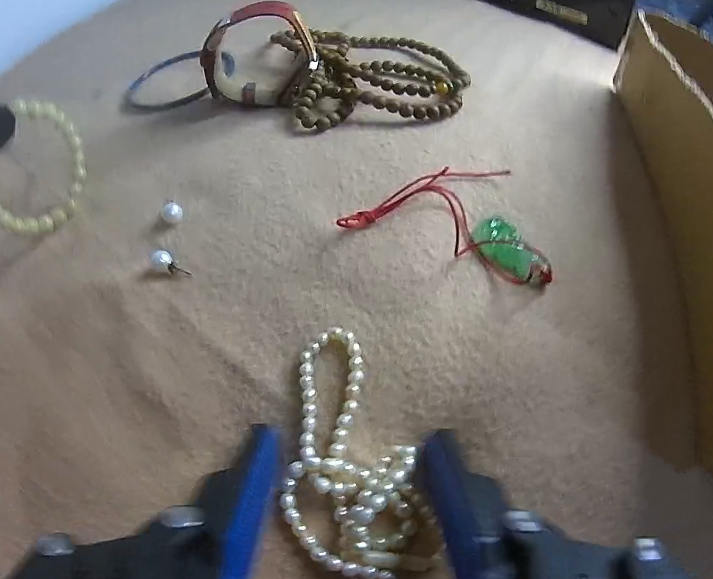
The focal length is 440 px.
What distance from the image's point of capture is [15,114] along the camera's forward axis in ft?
0.412

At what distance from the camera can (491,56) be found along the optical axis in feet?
0.806

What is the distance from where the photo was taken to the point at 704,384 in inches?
4.36

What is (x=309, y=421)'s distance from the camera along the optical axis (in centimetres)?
11.6

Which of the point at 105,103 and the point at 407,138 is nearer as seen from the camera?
the point at 407,138

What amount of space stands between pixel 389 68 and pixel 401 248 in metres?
0.132

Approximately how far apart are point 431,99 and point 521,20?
7.45 inches

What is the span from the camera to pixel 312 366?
0.128 metres

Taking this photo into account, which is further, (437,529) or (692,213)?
(692,213)

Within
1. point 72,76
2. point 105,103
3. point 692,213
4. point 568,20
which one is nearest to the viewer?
point 692,213

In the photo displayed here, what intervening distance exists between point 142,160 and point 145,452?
14.2 centimetres

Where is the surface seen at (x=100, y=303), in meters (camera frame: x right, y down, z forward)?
(-0.096, 0.004, 0.144)

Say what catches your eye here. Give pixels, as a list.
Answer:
- pearl necklace (349, 489)

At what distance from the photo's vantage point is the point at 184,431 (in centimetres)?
11.7

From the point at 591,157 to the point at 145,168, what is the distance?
0.214 m

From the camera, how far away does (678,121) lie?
0.134 meters

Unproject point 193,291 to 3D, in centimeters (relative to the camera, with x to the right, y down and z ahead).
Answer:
(-5.7, 0.0, 14.5)

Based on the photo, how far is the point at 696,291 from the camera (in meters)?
0.126
